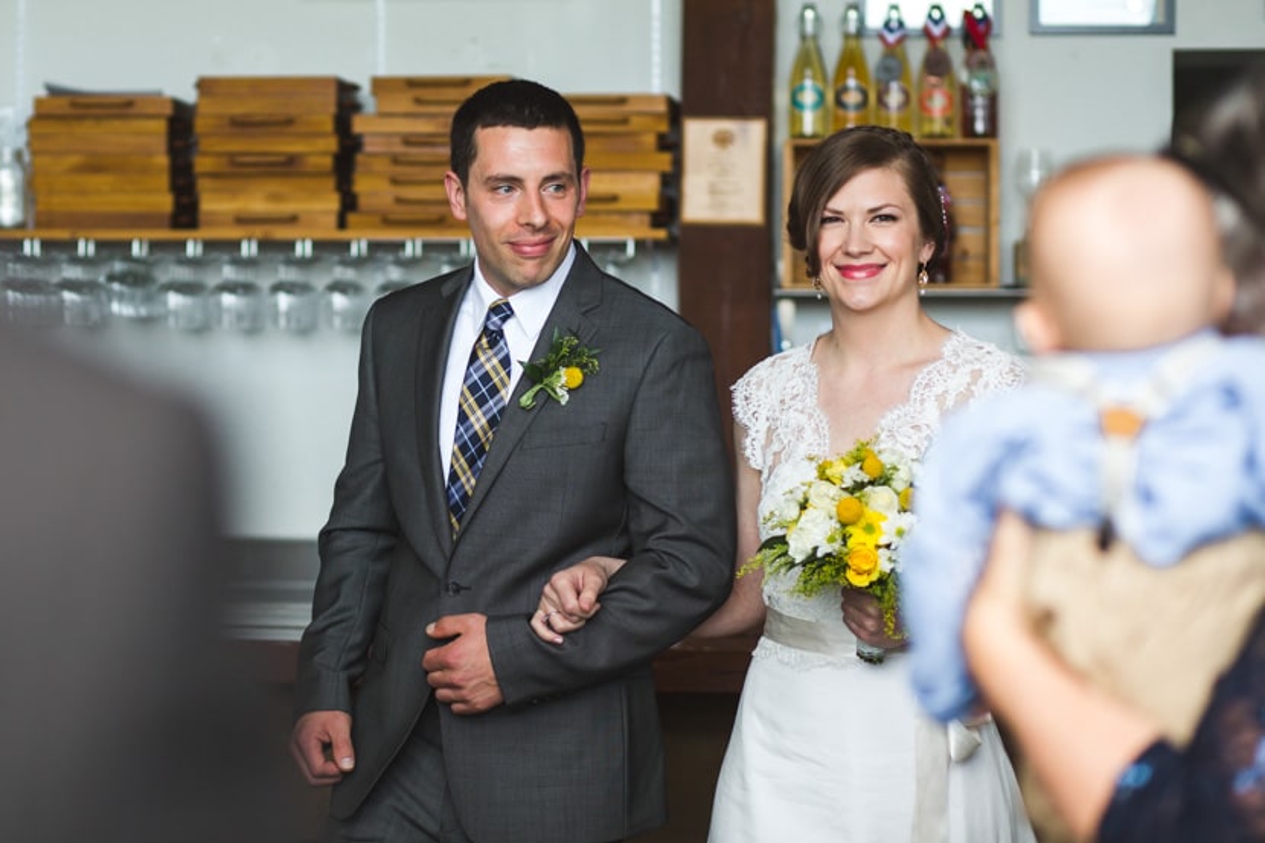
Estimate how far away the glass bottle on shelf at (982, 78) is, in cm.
453.5
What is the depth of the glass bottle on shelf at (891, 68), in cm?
452.0
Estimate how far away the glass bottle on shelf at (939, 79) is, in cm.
451.6
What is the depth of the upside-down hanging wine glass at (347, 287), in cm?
460.2
